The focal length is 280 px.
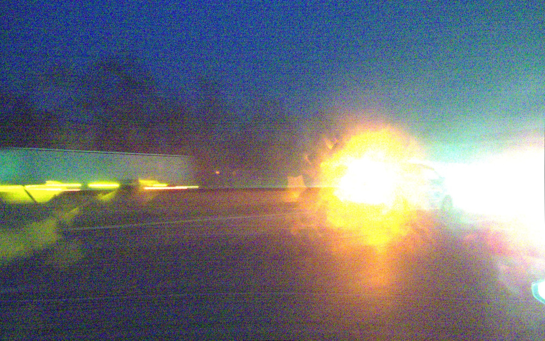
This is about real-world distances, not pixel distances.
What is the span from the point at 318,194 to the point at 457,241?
4033mm

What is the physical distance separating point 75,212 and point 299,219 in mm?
6451

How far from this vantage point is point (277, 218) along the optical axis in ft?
29.3

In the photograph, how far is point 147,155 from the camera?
1084 inches

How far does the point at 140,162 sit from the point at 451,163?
4228 centimetres

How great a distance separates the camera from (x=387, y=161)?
9.74 meters

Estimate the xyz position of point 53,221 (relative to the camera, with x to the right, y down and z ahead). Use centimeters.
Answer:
(-584, 124, 739)

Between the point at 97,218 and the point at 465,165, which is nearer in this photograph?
the point at 97,218

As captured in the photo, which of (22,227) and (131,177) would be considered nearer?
(22,227)

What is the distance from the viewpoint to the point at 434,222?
346 inches

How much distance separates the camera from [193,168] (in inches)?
1175

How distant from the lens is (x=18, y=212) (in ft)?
23.5

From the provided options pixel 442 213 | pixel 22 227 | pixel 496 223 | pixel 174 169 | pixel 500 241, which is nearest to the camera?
pixel 500 241

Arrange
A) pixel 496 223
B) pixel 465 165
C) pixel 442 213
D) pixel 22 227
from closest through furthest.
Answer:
pixel 22 227
pixel 496 223
pixel 442 213
pixel 465 165

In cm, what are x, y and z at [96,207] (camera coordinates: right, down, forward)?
(-514, 96, 807)

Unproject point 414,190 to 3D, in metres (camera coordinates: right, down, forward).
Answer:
(5.18, 0.64, 10.33)

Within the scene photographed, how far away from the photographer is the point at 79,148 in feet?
80.8

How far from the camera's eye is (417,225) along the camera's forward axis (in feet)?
27.0

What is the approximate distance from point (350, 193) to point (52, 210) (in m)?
8.39

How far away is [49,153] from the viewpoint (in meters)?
23.4

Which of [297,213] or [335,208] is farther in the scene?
[297,213]

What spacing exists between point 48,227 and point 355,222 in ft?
26.6

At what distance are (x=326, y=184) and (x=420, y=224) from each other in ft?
9.88
